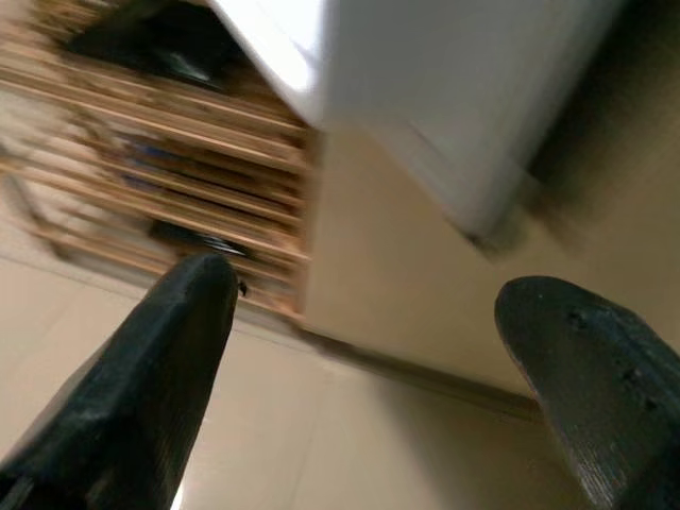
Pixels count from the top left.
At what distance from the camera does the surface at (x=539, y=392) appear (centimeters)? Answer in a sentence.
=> The range from the camera to the surface at (x=539, y=392) is 8.6 cm.
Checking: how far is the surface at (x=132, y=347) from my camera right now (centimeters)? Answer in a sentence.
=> The estimated depth of the surface at (x=132, y=347) from the camera is 6.2 cm.
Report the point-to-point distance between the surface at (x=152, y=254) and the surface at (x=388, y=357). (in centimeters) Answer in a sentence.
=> The estimated distance from the surface at (x=388, y=357) to the surface at (x=152, y=254) is 55.8 cm.
